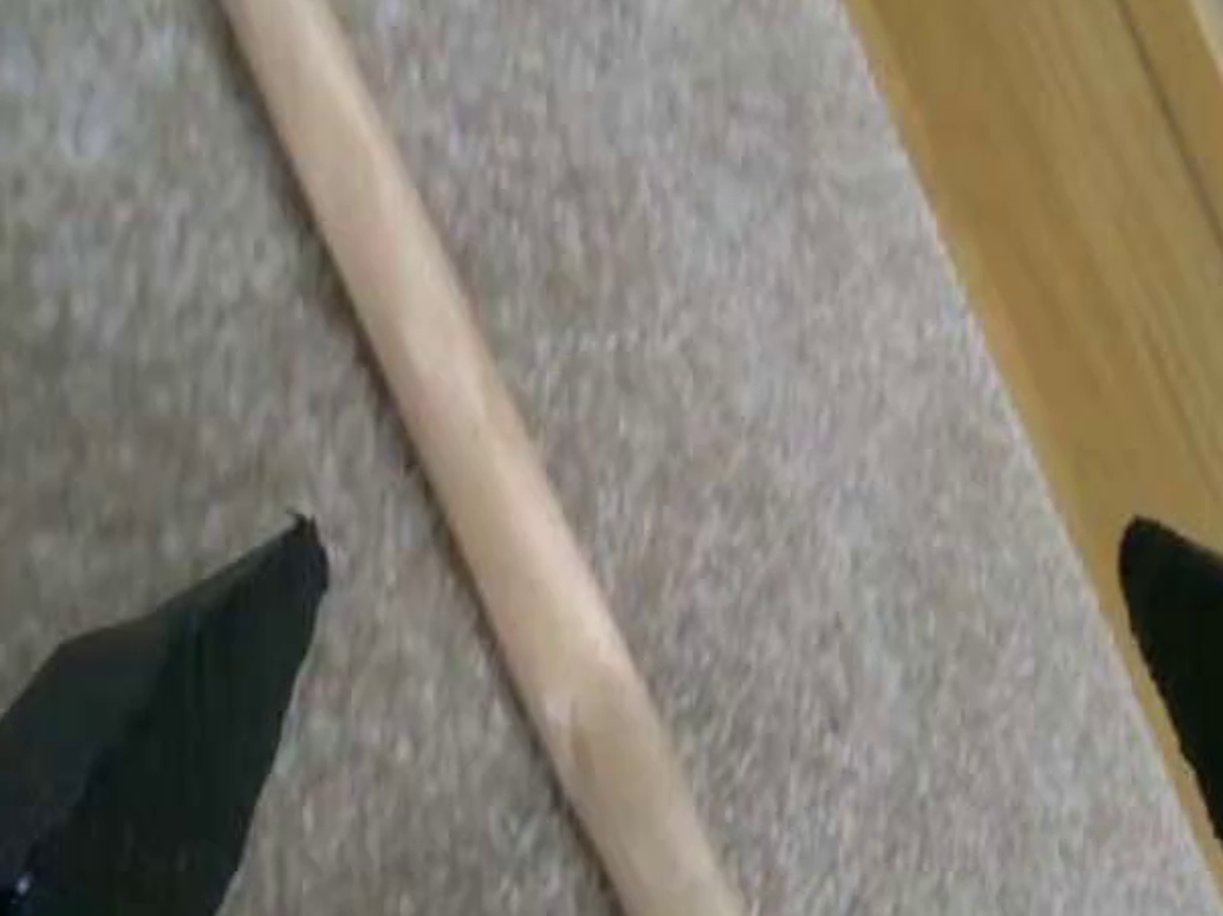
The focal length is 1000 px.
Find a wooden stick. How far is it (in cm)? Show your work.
Location: (580, 681)
Endpoints: (460, 546), (556, 502)
Size in the image = √((556 - 460)² + (546 - 502)²) = 106 px
Actual size ≈ 1.6 cm
Depth = focal length · actual size / size in the image = 1000 · 1.6 / 106 = 15.1 cm
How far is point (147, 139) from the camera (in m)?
0.148
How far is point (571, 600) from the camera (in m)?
0.157
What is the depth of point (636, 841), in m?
0.157
